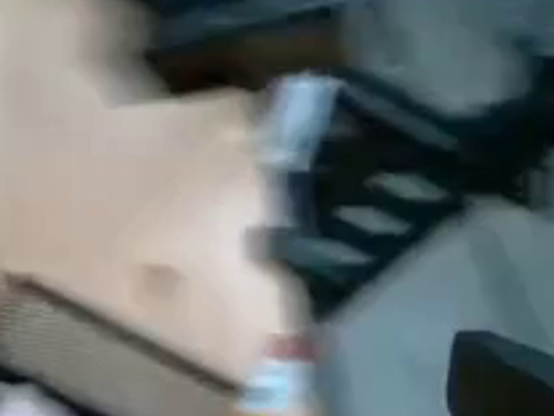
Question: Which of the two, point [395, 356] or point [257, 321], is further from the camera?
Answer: point [395, 356]

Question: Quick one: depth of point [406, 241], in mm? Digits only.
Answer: 765

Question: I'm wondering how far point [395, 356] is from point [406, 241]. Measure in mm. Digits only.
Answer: 1461

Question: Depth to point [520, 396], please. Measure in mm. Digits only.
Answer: 98

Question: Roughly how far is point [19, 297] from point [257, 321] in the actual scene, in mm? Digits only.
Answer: 180

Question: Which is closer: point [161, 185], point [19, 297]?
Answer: point [19, 297]

